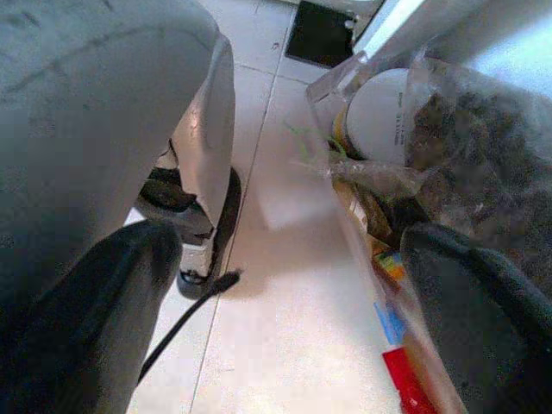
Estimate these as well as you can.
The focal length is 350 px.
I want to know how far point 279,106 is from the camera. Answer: 59.1 cm.
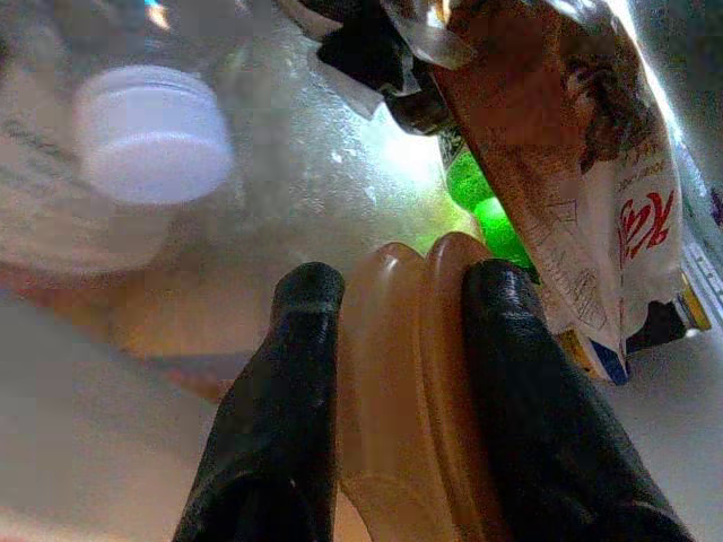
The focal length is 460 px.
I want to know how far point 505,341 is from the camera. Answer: 6.9 cm.
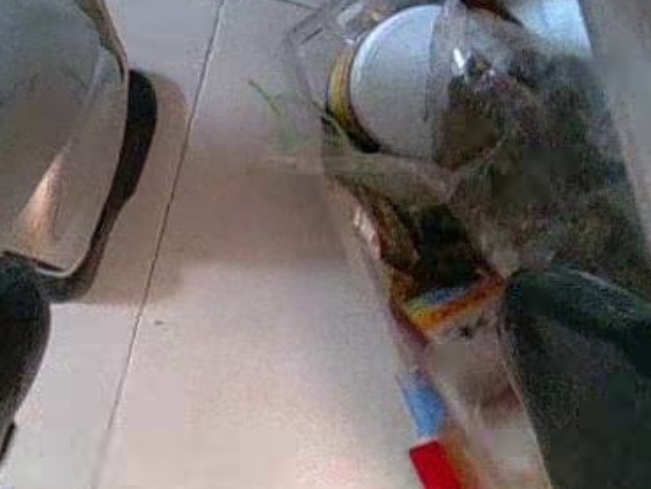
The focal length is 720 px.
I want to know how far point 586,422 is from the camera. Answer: 8.7 cm.
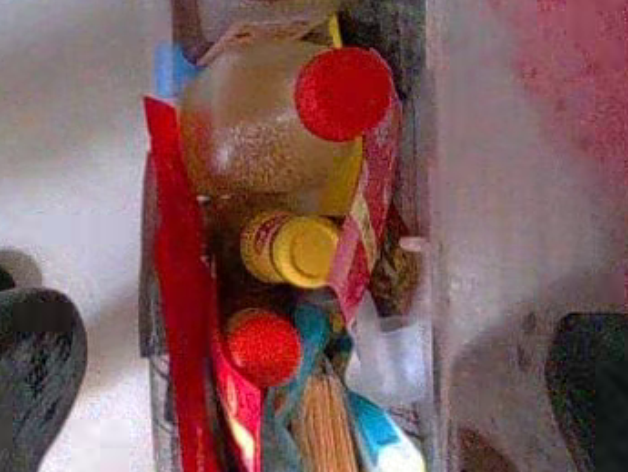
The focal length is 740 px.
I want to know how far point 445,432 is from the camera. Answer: 12.7 cm.
